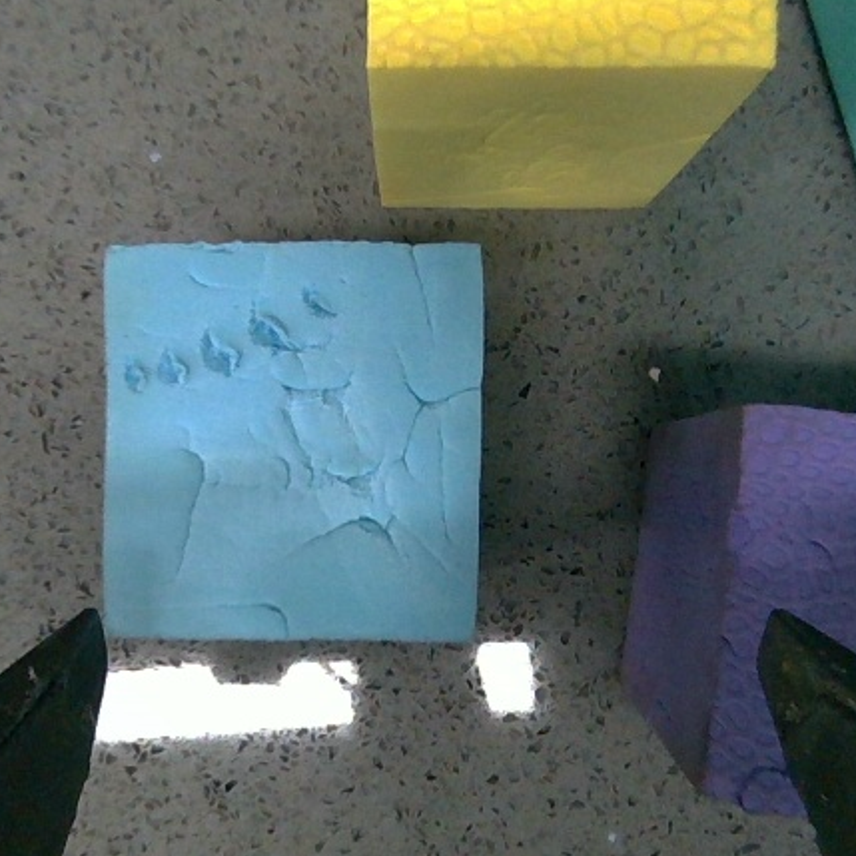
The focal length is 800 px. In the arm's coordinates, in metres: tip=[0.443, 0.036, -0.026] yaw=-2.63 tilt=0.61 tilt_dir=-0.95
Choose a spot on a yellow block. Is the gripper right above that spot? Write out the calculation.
Yellow block: pixel (535, 84)
Where the gripper would land: (413, 617)
Error right in the image: about 0.018 m
Error up in the image: about 0.076 m
Image right, in the arm's axes = (cos(yaw), sin(yaw)) = (cos(-2.63), sin(-2.63)) = (-0.872, -0.490)
Image up, in the arm's axes = (-sin(yaw), cos(yaw)) = (0.490, -0.872)
Move = error right * image right + error up * image up = 0.018 * (-0.872, -0.490) + 0.076 * (0.490, -0.872) = (0.022, -0.075) m
Target = tip + move = (0.443, 0.036) + (0.022, -0.075) = (0.465, -0.039) m
Distance to move = sqrt(0.022^2 + (-0.075)^2) = 0.078 m
Lined up (within 0.02 m)? 0.078 >= 0.02, so no
